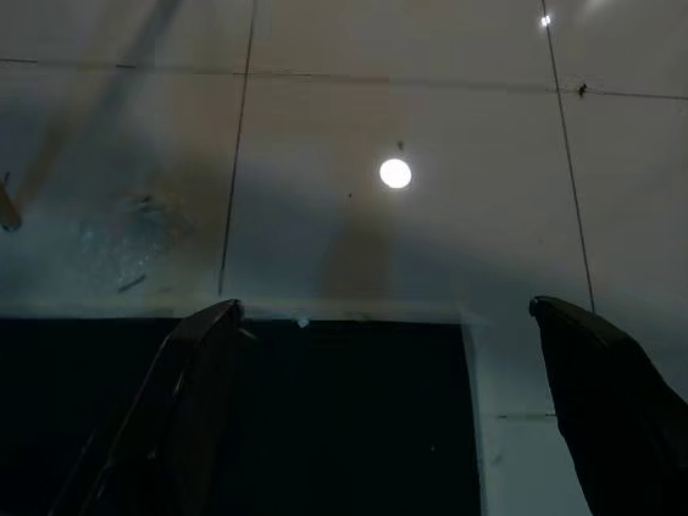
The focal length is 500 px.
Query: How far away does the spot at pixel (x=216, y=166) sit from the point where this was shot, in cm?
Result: 83.5 cm.
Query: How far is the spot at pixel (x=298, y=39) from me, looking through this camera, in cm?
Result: 93.1 cm.
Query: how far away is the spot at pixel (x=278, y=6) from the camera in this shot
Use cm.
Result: 96.0 cm.
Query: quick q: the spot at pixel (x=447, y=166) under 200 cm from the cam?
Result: Yes.
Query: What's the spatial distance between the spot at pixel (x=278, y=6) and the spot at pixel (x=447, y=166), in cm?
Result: 46.8 cm.
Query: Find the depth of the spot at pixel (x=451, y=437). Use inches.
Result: 27.2 in.
